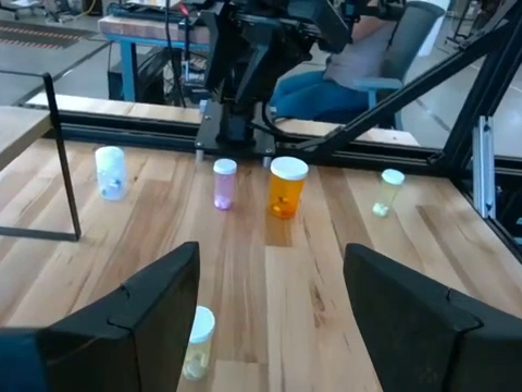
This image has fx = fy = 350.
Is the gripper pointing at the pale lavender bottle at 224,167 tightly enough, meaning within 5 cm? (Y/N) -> N
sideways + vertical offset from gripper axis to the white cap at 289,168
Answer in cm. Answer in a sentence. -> The alignment correction needed for the white cap at 289,168 in the end effector's frame is 4.1 cm to the right and 5.6 cm down.
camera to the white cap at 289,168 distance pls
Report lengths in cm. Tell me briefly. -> Maybe 43.1 cm.
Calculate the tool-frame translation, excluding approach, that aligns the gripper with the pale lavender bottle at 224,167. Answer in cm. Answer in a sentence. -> Move the gripper 3.8 cm to the left and 5.4 cm down.
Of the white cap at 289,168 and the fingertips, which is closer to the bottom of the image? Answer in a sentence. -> The fingertips are closer to the bottom edge than the white cap at 289,168.
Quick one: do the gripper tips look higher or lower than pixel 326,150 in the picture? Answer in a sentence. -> The gripper tips are lower in the picture.
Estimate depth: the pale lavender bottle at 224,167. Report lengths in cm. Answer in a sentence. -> I'd say 42.8 cm.
